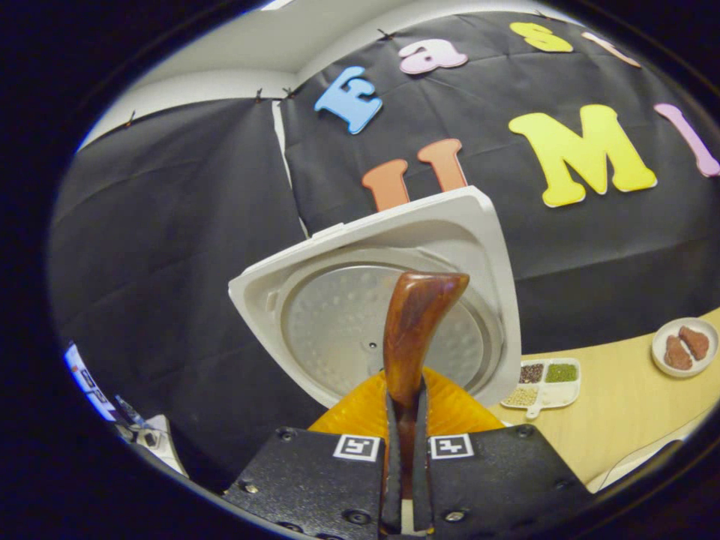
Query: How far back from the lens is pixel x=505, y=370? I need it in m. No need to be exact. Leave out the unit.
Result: 0.14
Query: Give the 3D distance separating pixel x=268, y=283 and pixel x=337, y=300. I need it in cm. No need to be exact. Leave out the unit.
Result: 7
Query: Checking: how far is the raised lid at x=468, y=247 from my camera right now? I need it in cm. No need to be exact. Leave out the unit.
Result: 13
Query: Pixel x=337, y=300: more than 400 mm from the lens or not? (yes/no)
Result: No.
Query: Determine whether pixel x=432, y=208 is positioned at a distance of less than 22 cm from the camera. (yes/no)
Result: Yes.
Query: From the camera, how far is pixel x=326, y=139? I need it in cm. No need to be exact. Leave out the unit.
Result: 77
